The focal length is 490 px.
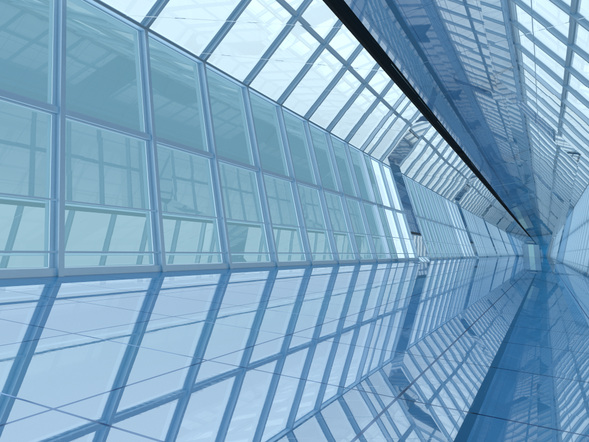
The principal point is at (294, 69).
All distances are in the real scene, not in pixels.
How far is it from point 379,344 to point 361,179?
118 feet

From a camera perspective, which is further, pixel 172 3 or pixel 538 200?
pixel 538 200

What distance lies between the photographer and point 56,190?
6.71 m

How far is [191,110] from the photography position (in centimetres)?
4635

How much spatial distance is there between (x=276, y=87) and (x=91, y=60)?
4630 cm

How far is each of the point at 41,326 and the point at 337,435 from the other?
236 cm

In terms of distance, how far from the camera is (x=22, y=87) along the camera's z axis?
53.6 m

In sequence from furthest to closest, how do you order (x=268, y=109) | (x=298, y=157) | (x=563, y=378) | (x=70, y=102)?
(x=70, y=102) → (x=268, y=109) → (x=298, y=157) → (x=563, y=378)

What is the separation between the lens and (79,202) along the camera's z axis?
6.92 m

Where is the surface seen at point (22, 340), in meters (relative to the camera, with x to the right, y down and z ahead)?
(-1.53, 1.53, 2.75)

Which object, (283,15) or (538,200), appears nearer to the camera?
(283,15)

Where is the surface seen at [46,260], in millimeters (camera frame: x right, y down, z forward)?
(-23877, 18432, 46959)

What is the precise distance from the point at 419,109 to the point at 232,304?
7.50 metres

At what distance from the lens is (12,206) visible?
49.7 meters

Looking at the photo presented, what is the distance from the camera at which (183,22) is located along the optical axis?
8.80 meters

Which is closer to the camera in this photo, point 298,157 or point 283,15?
point 283,15

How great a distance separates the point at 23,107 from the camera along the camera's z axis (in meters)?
52.9

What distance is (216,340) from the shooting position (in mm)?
3062

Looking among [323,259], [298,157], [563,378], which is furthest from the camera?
[298,157]

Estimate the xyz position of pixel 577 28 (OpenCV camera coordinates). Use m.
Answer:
(4.59, -0.66, 7.91)

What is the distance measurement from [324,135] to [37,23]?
1450 inches

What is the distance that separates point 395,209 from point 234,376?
769 inches

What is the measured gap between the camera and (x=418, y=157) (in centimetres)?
1909
